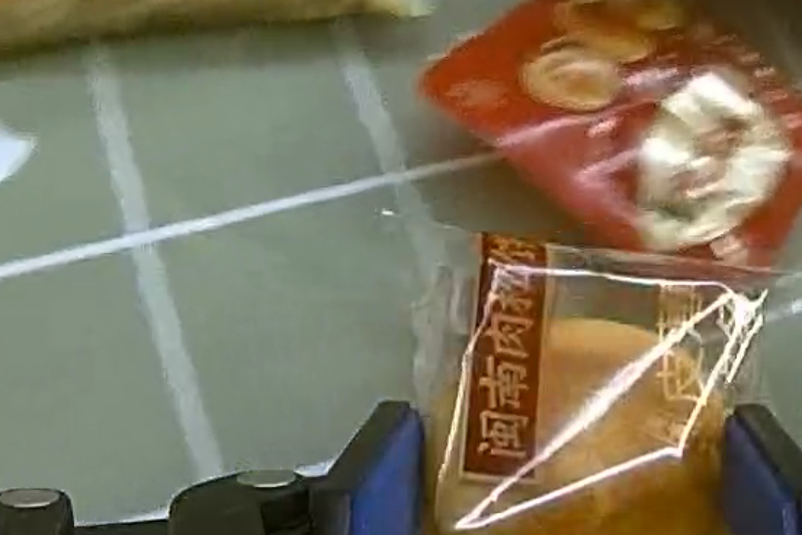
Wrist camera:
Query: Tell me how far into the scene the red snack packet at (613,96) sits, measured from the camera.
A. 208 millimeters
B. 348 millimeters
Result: A
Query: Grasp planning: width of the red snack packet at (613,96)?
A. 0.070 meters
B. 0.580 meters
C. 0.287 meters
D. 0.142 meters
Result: A
